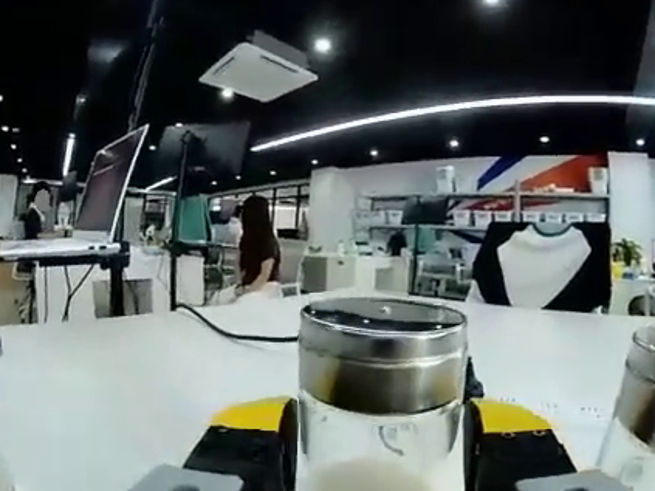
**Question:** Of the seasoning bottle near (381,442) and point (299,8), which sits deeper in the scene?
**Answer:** Point (299,8) is more distant.

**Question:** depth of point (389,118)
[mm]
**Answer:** Around 3871 millimeters.

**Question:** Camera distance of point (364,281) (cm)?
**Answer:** Somewhere near 339.1 centimeters.

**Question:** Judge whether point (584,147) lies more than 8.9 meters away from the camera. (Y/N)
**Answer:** N

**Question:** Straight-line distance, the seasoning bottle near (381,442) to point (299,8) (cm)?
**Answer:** 314.0 centimeters

